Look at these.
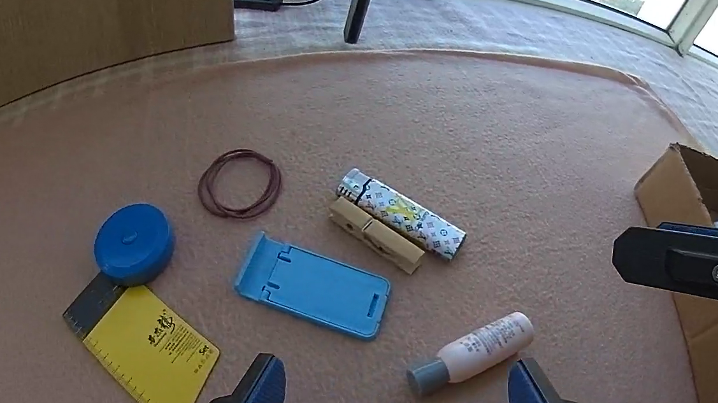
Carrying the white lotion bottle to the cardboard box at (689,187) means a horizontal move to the right in the frame.
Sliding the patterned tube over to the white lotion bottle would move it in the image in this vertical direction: down.
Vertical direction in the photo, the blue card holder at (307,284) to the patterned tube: up.
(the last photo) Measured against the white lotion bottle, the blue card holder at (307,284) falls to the left in the image.
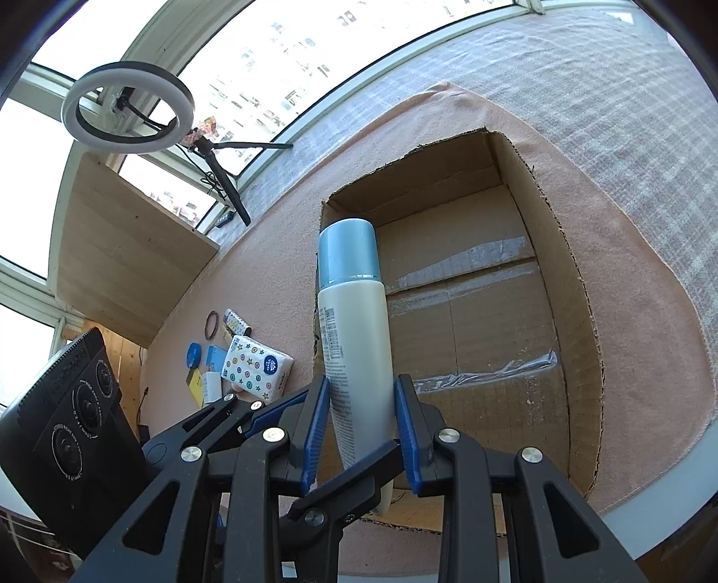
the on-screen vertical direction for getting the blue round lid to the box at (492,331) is down
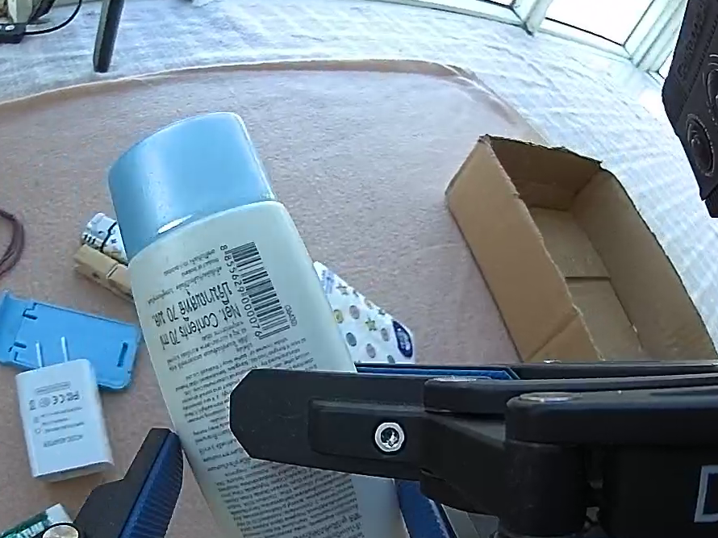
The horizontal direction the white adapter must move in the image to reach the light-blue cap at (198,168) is right.
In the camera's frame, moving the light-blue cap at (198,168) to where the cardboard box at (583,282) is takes 10.7 inches to the right, 0.4 inches down and 9.8 inches forward.
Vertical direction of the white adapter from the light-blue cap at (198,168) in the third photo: down
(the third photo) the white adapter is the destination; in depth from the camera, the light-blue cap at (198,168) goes farther
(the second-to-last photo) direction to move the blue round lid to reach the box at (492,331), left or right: right
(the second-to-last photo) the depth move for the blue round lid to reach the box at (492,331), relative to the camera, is farther
